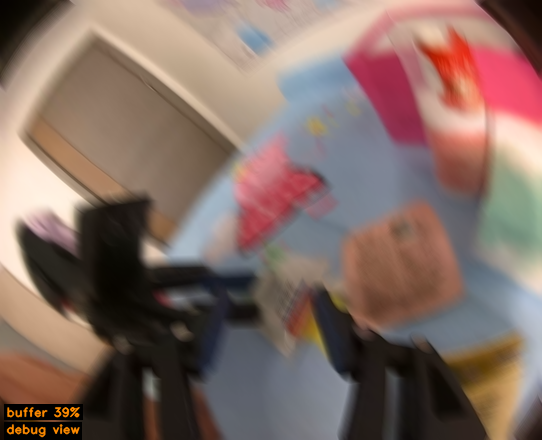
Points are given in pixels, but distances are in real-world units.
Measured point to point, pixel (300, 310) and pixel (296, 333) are 0.7 inches apart.
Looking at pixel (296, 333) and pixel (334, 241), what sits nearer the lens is pixel (296, 333).
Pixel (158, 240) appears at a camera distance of 50.0 inches.
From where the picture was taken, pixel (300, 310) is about 5.5 inches away.
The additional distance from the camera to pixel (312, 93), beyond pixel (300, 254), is 8.2 inches.
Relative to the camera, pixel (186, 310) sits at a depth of 4.8 inches.
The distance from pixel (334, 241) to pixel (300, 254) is 1.2 inches.
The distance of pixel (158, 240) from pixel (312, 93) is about 50.5 inches.
